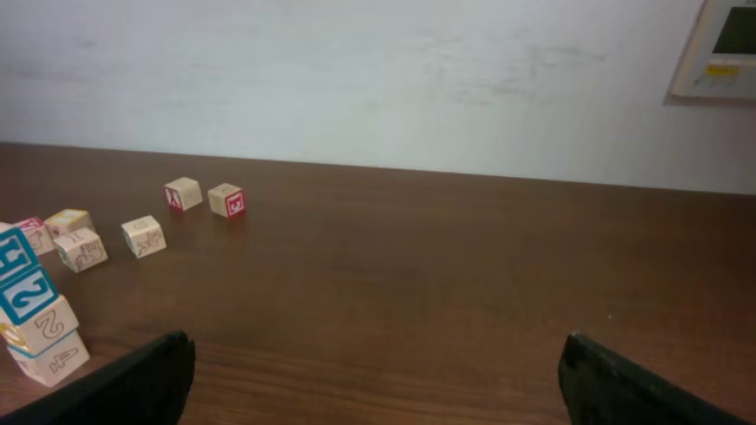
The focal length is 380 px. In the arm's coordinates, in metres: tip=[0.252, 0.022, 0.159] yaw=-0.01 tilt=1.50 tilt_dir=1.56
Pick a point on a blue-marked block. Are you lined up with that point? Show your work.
Blue-marked block: pixel (19, 255)
Going straight down, the gripper lands: below the image
Error right in the image ≈ -0.218 m
Error up in the image ≈ 0.124 m
Image right, in the arm's axes = (cos(yaw), sin(yaw)) = (cos(-0.01), sin(-0.01)) = (1.000, -0.010)
Image up, in the arm's axes = (-sin(yaw), cos(yaw)) = (0.010, 1.000)
Move = error right × image right + error up × image up = -0.218 × (1.000, -0.010) + 0.124 × (0.010, 1.000) = (-0.217, 0.126) m
New position = tip + move = (0.252, 0.022) + (-0.217, 0.126) = (0.035, 0.148) m
Distance to move = √((-0.217)² + 0.126²) = 0.251 m
Lined up (within 0.02 m)? 0.251 ≥ 0.02, so no
